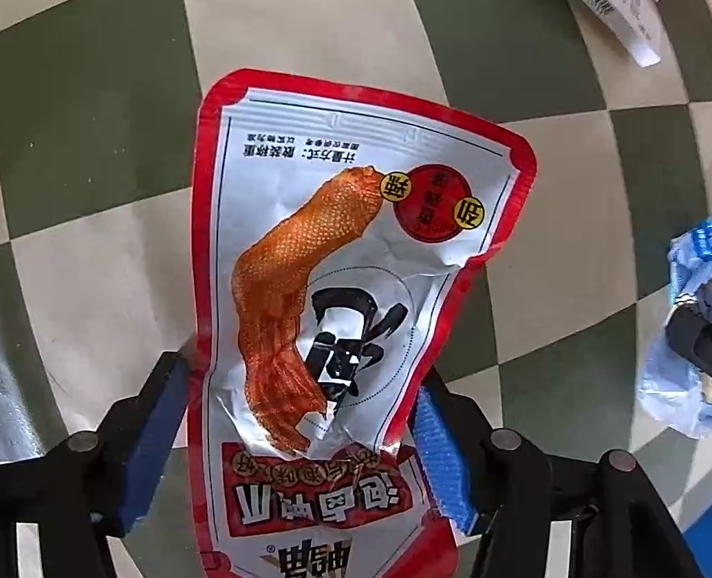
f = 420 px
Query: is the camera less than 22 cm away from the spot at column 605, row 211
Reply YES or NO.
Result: YES
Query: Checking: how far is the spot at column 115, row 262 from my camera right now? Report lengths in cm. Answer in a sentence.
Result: That's 10.9 cm.
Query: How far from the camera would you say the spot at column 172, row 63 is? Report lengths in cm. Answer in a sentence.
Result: It's about 10.2 cm away.
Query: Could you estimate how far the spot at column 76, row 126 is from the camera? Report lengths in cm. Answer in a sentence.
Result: The depth is 9.9 cm.
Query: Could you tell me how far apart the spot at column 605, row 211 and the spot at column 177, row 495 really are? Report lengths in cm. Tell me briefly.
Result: roughly 19.2 cm
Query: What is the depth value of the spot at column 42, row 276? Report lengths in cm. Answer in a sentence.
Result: That's 10.3 cm.
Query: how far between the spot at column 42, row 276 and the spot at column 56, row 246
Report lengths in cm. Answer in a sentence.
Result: They're about 1.1 cm apart.
